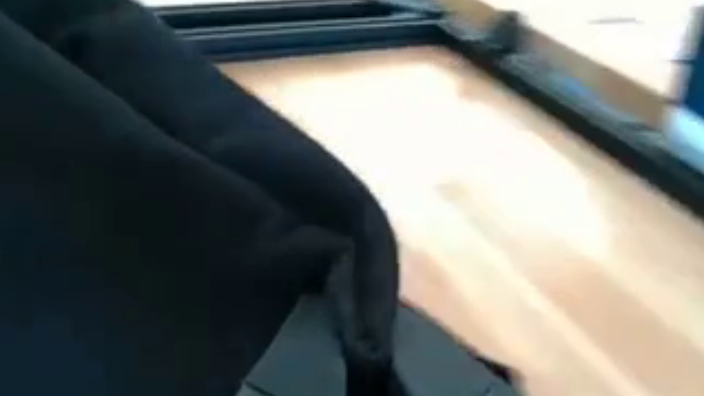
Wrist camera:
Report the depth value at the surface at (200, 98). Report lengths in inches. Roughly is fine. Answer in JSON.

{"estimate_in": 6}

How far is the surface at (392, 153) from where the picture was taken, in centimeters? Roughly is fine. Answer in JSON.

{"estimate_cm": 46}

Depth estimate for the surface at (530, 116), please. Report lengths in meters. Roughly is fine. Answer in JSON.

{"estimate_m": 0.54}

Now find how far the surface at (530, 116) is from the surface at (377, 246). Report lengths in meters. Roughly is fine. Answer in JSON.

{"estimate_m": 0.45}

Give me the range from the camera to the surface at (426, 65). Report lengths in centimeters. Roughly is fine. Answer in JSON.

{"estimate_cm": 59}

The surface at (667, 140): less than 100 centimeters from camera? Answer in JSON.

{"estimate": true}

